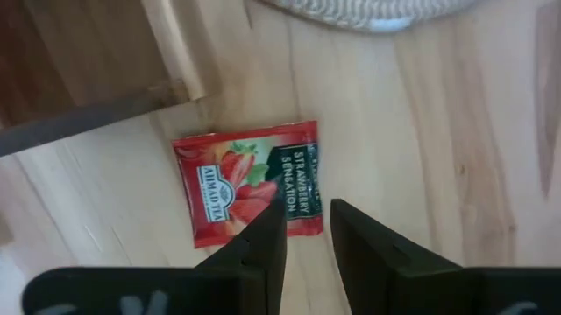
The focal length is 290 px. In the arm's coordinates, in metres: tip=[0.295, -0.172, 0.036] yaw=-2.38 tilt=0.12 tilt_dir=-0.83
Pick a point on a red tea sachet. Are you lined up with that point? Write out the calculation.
Red tea sachet: at (248, 169)
Spot straight below the gripper: (300, 174)
Offset right in the picture ≈ -0.027 m
Offset up in the picture ≈ 0.004 m
Picture right, in the arm's axes = (cos(yaw), sin(yaw)) = (cos(-2.38), sin(-2.38)) = (-0.724, -0.690)
Picture up, in the arm's axes = (-sin(yaw), cos(yaw)) = (0.690, -0.724)
Move = offset right × picture right + offset up × picture up = -0.027 × (-0.724, -0.690) + 0.004 × (0.690, -0.724) = (0.022, 0.016) m
Goal = tip + move = (0.295, -0.172) + (0.022, 0.016) = (0.317, -0.156) m
Distance to move = √(0.022² + 0.016²) = 0.027 m
Lined up (within 0.02 m)? 0.027 ≥ 0.02, so no
